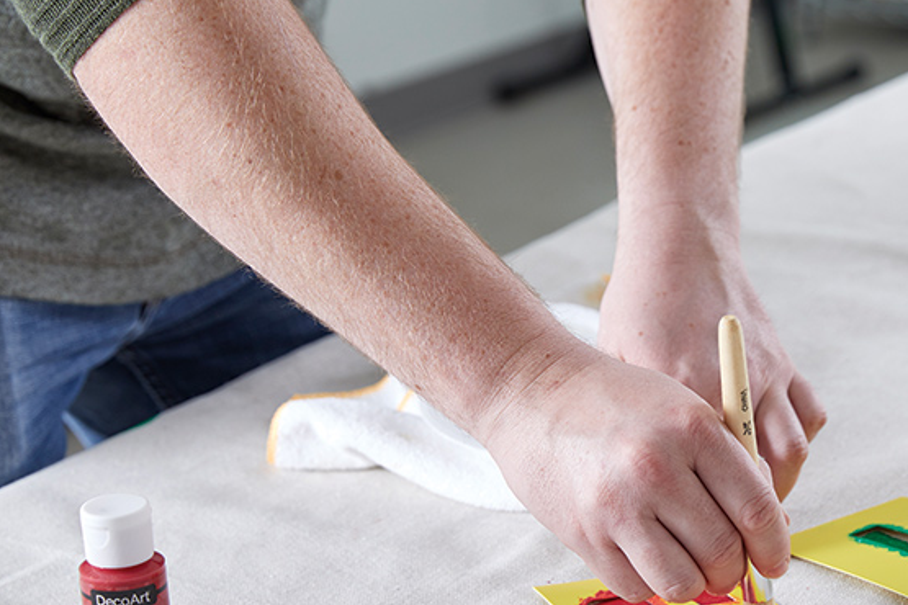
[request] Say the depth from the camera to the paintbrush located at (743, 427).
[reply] 105.0cm
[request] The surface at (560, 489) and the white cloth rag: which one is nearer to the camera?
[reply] the surface at (560, 489)
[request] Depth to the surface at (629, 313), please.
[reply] 119.3cm
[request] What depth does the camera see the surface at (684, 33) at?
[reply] 130.0cm
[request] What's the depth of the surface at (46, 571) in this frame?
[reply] 113.9cm
